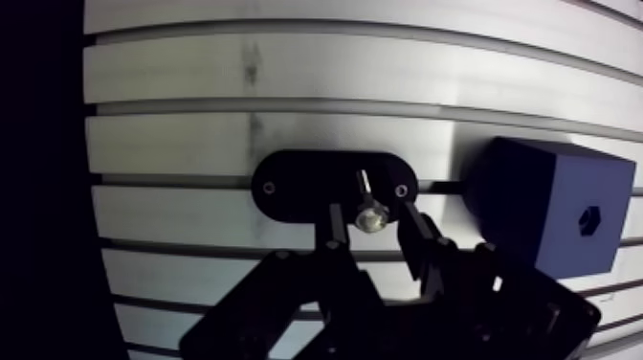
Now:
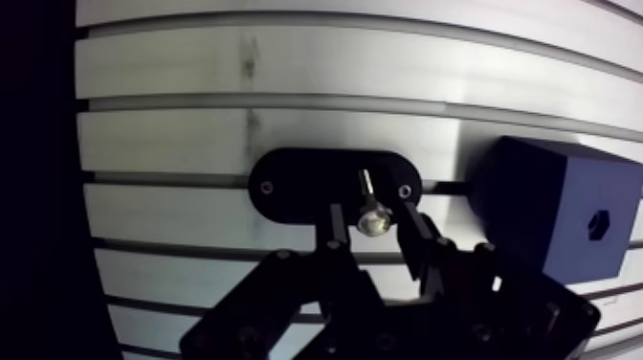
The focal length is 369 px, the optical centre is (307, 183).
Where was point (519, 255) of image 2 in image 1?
[513, 251]
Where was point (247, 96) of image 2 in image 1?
[249, 100]
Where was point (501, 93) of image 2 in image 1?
[495, 95]
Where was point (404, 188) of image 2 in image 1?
[400, 187]
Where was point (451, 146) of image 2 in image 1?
[446, 147]
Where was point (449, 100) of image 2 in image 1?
[443, 102]
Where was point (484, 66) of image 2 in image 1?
[477, 69]
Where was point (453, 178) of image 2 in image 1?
[448, 178]
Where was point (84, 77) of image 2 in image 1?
[92, 82]
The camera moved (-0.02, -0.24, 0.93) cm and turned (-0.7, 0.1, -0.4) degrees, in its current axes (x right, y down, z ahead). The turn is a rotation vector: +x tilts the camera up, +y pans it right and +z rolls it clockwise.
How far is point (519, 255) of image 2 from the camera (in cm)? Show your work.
Match in image 1: (513, 251)
Lens distortion: too large to triangulate
Estimated depth ≈ 19.0 cm
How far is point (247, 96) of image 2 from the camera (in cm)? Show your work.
Match in image 1: (249, 100)
Lens distortion: small
Corrected for the turn = (249, 100) rotated by (0.7, -0.1, 0.4) degrees = (249, 95)
Parallax in x = 249 - 247 = 2 px, too small to triangulate
Estimated depth ≈ 21.6 cm
